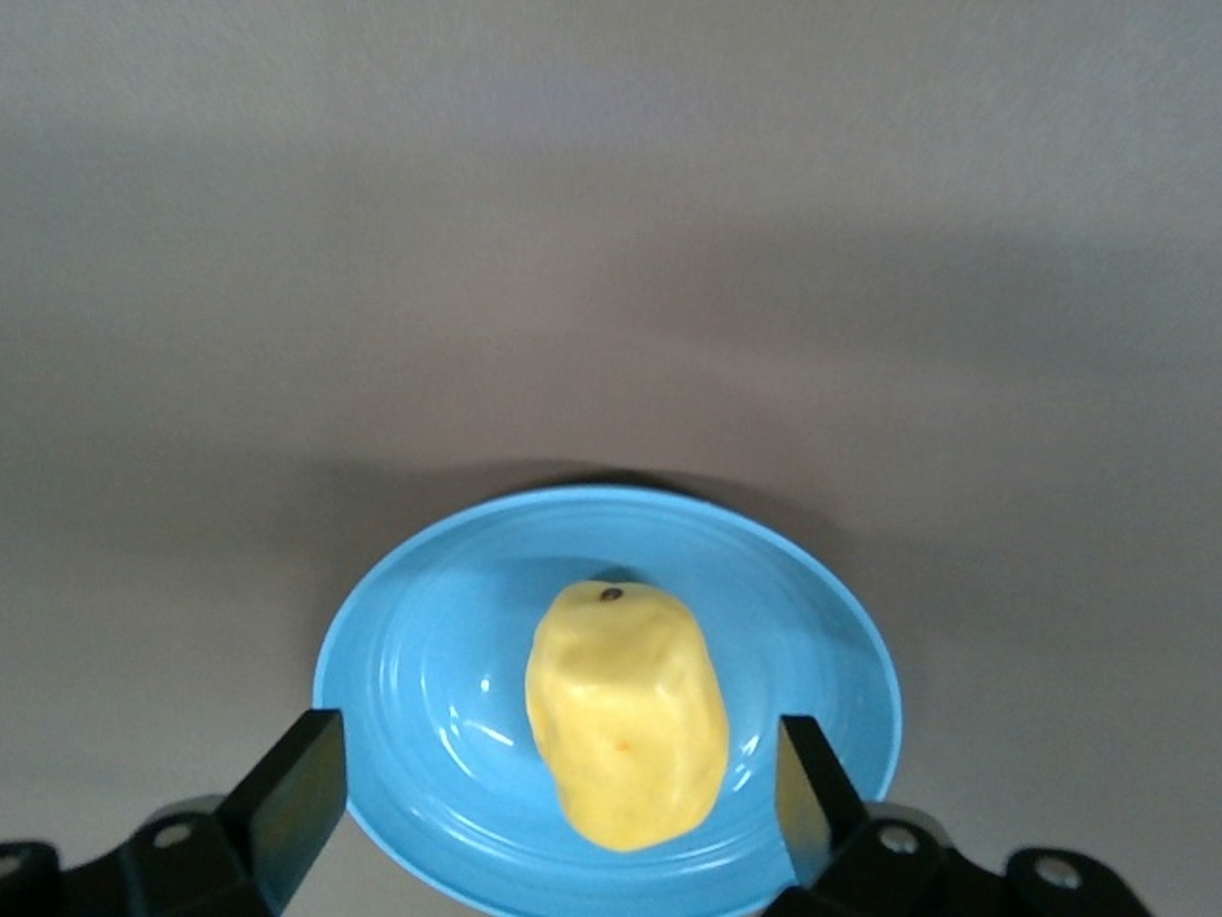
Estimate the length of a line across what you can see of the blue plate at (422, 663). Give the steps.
Real size ≈ 19.2 cm
Edges: (316, 701), (898, 701)
Size in the image = 898 - 316 = 582 px
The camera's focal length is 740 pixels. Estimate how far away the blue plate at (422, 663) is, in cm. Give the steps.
Distance from the camera = focal length × real size / size in the image = 740 × 19.2 / 582 = 24.4 cm
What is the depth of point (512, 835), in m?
0.291
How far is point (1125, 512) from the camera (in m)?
0.234
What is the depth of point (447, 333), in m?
0.219
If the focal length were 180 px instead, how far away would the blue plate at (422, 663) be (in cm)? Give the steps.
Distance from the camera = focal length × real size / size in the image = 180 × 19.2 / 582 = 5.9 cm
